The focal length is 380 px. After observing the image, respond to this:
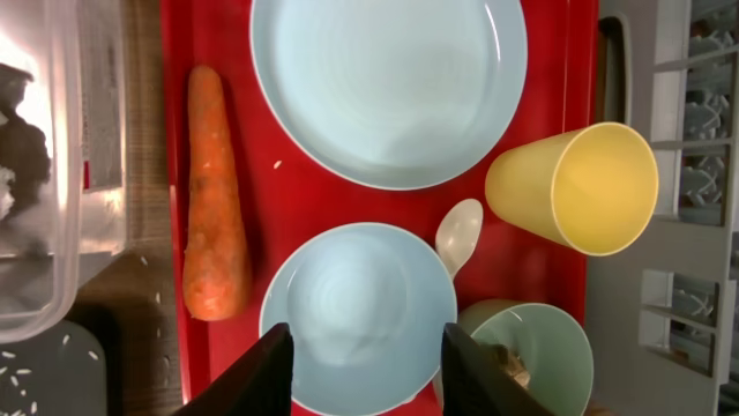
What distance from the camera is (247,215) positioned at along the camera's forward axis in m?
0.242

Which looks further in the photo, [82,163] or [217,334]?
[217,334]

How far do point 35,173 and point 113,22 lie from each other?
97mm

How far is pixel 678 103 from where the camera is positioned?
24.7 cm

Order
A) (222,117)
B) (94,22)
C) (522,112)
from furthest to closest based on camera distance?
(522,112)
(222,117)
(94,22)

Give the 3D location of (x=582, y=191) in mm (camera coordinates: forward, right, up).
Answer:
(259, 148, 12)

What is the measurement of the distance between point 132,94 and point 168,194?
2.47 inches

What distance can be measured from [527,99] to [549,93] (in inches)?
0.82

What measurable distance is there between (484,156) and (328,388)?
187mm

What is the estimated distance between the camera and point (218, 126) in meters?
0.214

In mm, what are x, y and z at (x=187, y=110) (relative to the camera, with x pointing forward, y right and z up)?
(219, -107, 58)

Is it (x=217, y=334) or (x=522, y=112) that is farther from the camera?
(x=522, y=112)

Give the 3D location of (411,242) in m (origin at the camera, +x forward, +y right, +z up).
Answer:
(0.233, 0.026, -0.020)

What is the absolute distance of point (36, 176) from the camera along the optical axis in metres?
0.212

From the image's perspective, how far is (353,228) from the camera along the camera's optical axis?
9.61 inches

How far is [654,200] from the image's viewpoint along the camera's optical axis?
8.56 inches

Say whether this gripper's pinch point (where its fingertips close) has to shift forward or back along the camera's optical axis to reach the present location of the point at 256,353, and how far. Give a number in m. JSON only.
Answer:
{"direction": "back", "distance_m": 0.020}

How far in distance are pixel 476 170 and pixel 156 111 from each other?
21.7cm

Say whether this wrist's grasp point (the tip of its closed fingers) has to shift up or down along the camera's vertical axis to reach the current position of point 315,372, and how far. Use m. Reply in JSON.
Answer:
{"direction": "down", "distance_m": 0.077}

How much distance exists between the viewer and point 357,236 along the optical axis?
0.251 m

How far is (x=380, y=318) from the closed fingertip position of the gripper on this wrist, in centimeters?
18.0

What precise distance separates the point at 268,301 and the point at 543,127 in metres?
0.239

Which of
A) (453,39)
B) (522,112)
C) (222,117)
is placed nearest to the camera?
(222,117)

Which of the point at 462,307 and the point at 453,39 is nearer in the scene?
the point at 453,39

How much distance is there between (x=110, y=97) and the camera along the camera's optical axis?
0.604 ft

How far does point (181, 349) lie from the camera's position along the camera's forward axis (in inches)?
8.87

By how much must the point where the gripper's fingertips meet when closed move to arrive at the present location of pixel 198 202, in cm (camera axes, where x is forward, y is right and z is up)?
(11.3, -9.5, 3.7)
